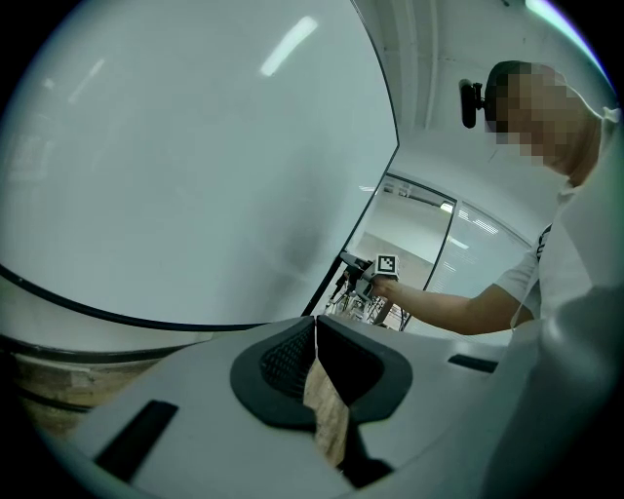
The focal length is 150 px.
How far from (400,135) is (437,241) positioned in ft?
7.459

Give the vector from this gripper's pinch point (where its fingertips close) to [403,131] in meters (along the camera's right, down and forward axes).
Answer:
(1.235, -1.645, 1.409)

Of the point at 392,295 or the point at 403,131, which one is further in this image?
the point at 403,131

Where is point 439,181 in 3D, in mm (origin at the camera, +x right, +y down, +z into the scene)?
(1389, -715, 1242)

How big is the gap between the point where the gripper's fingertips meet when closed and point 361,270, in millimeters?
361

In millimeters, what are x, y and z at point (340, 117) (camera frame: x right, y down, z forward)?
(62, -283, 257)

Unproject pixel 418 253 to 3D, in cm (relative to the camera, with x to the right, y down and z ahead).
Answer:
(223.7, 15.0, 271.1)

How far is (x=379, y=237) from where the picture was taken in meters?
3.096

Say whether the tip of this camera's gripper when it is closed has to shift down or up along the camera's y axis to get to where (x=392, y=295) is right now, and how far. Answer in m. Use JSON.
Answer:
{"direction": "down", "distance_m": 0.086}

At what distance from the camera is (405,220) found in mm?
2943

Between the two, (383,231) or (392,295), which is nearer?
(392,295)

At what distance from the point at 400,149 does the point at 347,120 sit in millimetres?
1838

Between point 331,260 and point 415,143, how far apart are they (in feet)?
6.745

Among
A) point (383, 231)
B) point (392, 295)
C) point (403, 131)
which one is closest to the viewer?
point (392, 295)

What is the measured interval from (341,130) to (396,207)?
3.451m

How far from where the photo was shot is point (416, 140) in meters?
1.426

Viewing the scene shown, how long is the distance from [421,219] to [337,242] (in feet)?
10.869

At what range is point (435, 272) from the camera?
1.108 metres

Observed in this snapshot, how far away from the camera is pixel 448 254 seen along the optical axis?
3.578 ft

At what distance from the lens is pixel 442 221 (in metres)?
2.588

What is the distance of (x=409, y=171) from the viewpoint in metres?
1.386

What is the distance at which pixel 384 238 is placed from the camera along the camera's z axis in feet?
10.010

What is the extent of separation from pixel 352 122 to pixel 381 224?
3.232 metres

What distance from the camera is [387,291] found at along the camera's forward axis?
1.259 feet

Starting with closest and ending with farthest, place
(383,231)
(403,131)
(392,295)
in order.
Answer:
1. (392,295)
2. (403,131)
3. (383,231)
